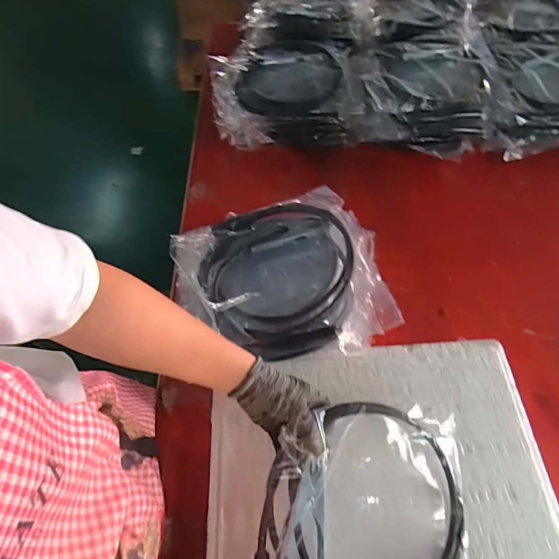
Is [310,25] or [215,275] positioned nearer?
[215,275]

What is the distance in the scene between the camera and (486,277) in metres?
0.682

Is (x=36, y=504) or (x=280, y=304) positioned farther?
(x=280, y=304)

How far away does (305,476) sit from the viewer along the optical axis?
43.9 cm

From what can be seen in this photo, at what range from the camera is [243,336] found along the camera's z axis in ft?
1.748

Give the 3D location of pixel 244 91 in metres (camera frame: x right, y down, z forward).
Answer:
(-0.069, -0.383, 0.772)

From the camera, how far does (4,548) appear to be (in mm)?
234

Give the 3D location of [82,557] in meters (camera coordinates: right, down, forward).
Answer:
(-0.141, 0.200, 0.299)

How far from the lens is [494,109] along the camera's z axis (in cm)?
72.9

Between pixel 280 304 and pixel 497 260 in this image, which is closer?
pixel 280 304

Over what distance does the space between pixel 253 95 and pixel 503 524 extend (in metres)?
0.798

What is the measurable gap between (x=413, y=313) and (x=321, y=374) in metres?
0.221

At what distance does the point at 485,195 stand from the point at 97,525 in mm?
784

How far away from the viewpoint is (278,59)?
804mm

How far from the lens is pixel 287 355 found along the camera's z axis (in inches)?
21.46

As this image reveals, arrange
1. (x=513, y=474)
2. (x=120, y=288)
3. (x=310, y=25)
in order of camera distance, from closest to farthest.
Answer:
(x=120, y=288) < (x=513, y=474) < (x=310, y=25)

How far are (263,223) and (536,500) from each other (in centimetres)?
52.8

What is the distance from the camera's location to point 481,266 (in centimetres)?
69.2

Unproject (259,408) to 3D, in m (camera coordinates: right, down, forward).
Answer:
(-0.021, 0.142, 0.443)

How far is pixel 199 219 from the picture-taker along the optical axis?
0.792 meters

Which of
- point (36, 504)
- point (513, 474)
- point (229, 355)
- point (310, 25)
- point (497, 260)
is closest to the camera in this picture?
point (36, 504)

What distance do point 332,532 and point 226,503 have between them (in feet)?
0.430

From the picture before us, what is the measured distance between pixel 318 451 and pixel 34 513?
10.38 inches
